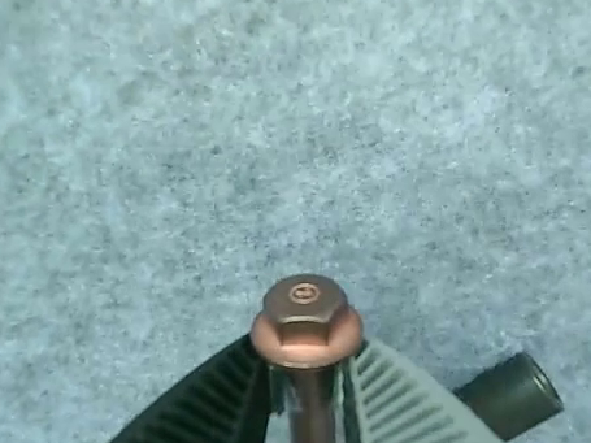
So how far away from us is the surface at (29,152) in this picture, in cm? Tell me briefly.
Approximately 14.7 cm.
Say the depth of the surface at (16,33). I need it in cm. Tell me briefly.
About 13.8 cm.
I'd like to know the distance between the surface at (261,364) and the surface at (517,292). I need it in cm. Tell me briefly.
Roughly 7.2 cm.
is the surface at (261,364) behind the surface at (176,198) depth-wise
No.
